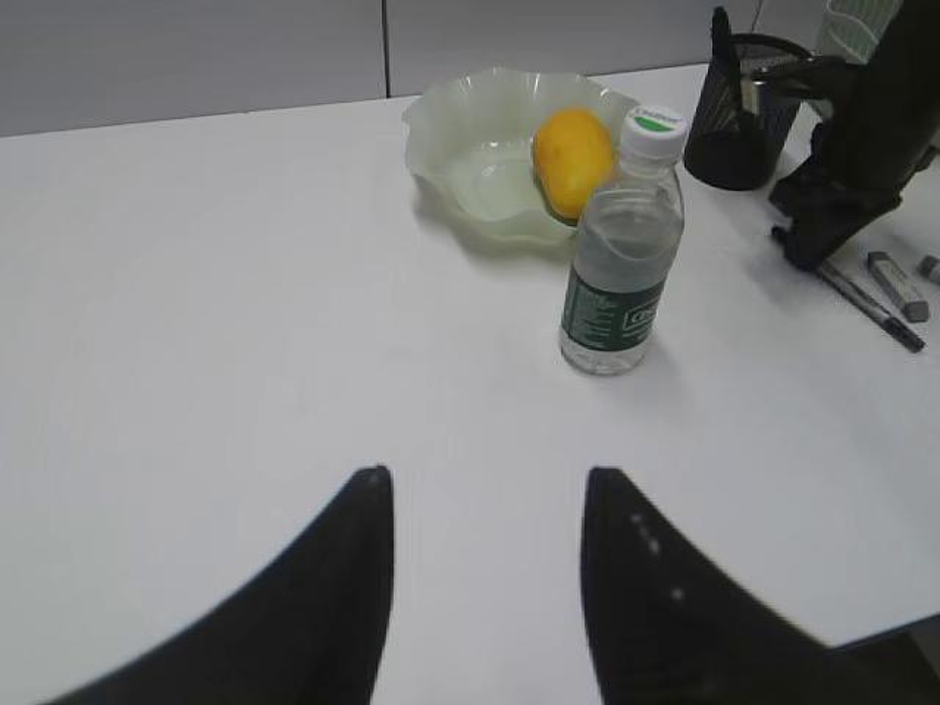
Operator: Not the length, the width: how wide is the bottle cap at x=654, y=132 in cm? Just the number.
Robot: 3.0
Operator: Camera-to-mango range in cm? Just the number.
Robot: 55.6
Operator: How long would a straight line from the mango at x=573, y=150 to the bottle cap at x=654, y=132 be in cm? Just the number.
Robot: 20.6
